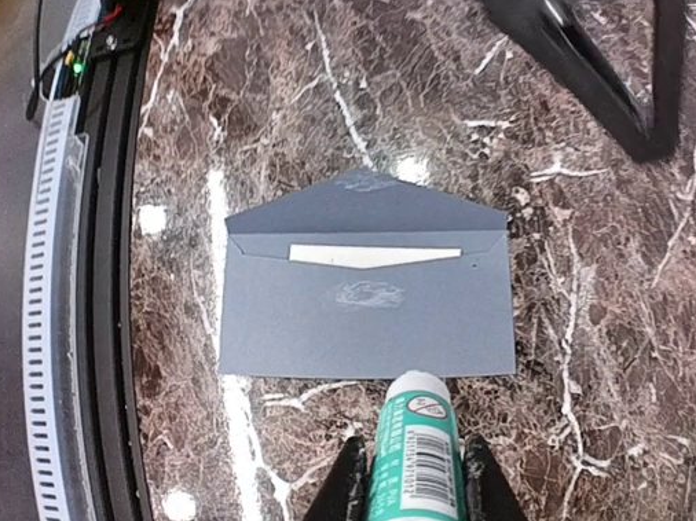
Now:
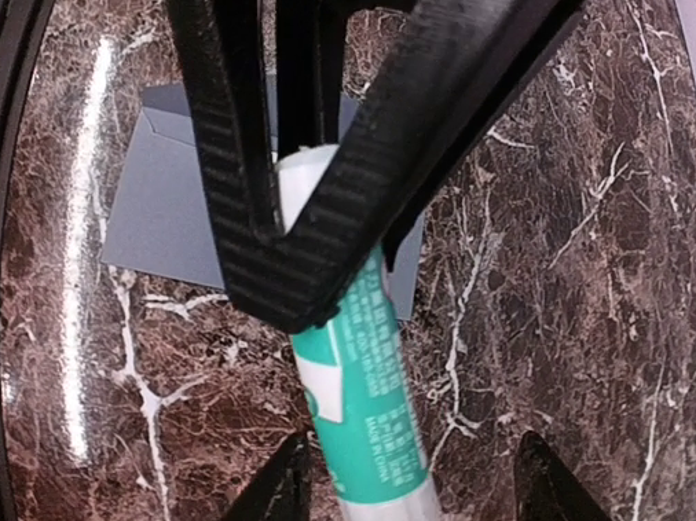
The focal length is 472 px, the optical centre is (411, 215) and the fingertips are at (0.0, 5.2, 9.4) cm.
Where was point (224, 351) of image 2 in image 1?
[342, 433]
